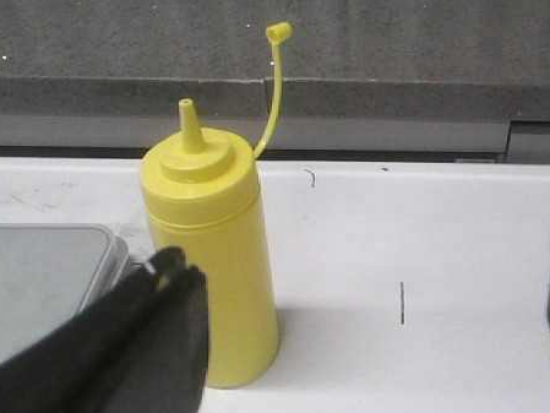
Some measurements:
(1) What is the fingertip distance to the yellow bottle at (200, 178)? Use centimetres. Just the number.
Solution: 20.8
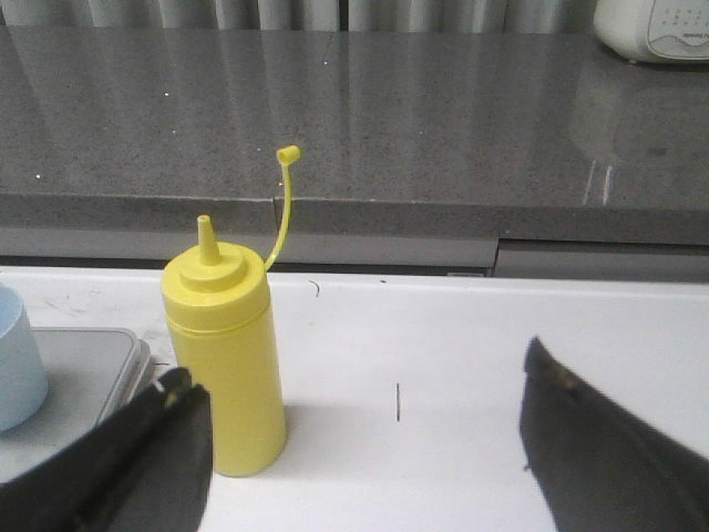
(2) What is the fingertip distance to the yellow bottle at (215, 287)? Use centimetres. Just the number.
Solution: 20.3
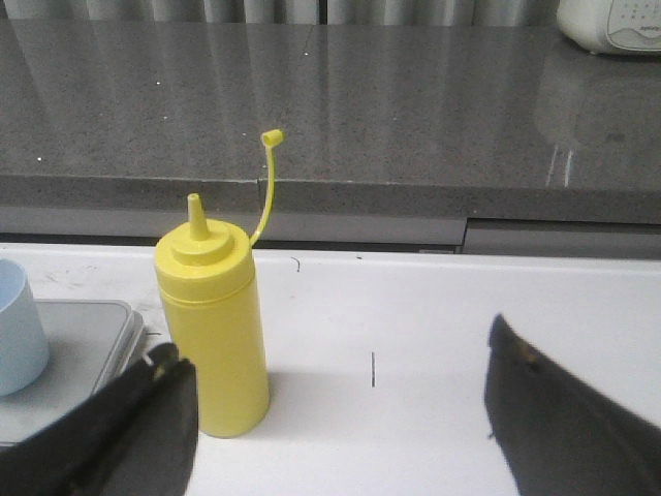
(3) What is the fingertip distance to the cup at (24, 343)? Use centimetres. Just the number.
Solution: 32.7
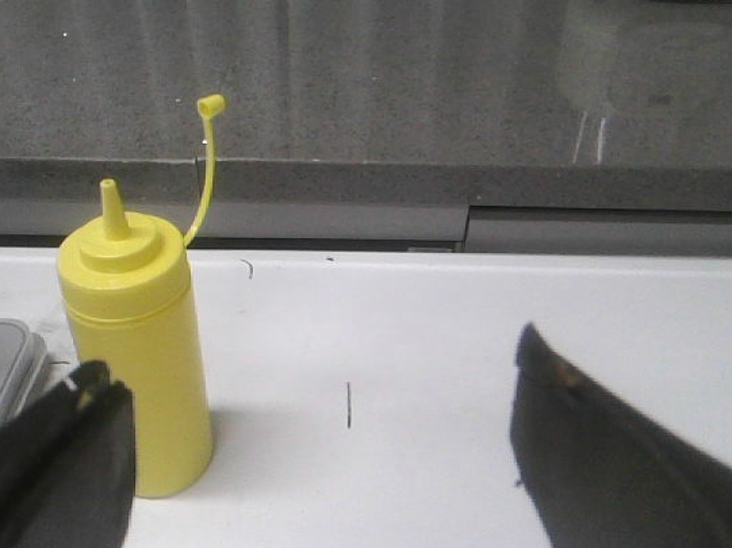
(4) What is the fingertip distance to the yellow bottle at (123, 264)? Use centimetres. Just the number.
Solution: 20.6
